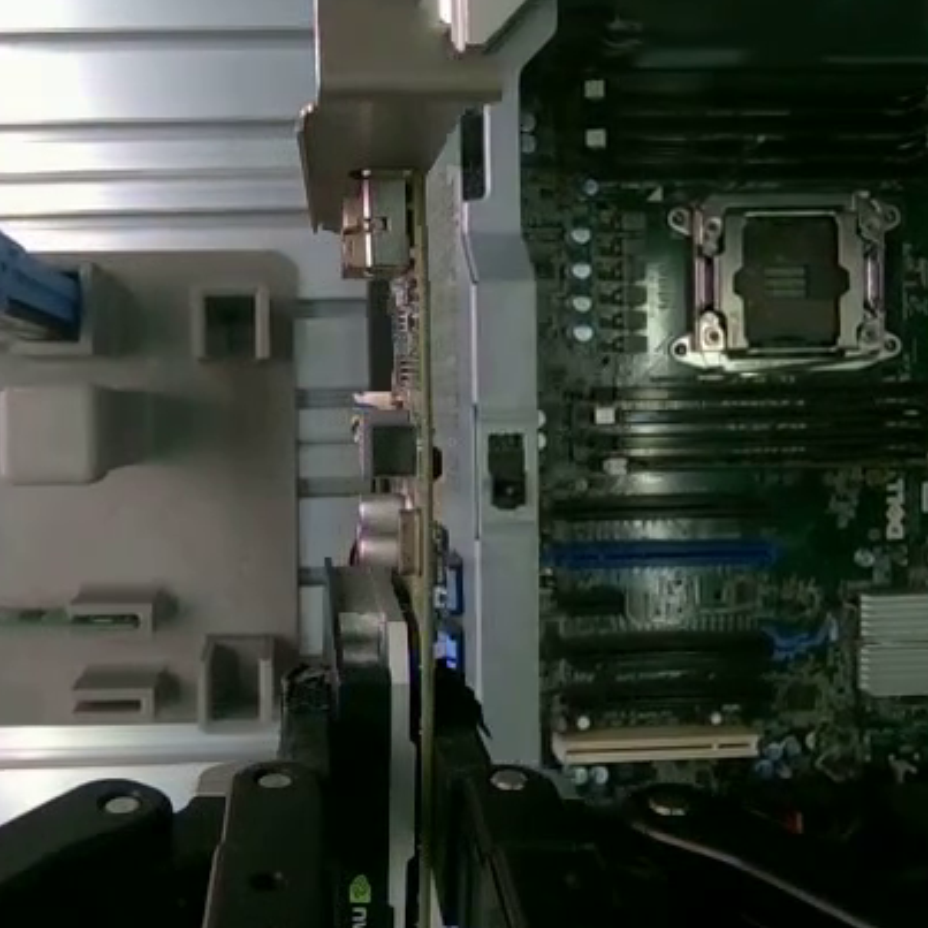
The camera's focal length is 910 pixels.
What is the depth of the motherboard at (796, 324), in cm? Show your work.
Actual size ≈ 30.6 cm
Edges: (796, 72), (796, 774)
Size in pixels = 774 − 72 = 702 px
Distance = focal length × actual size / size in pixels = 910 × 30.6 / 702 = 39.7 cm
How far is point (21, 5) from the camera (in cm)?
39.8
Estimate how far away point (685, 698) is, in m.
0.395
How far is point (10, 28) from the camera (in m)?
0.399
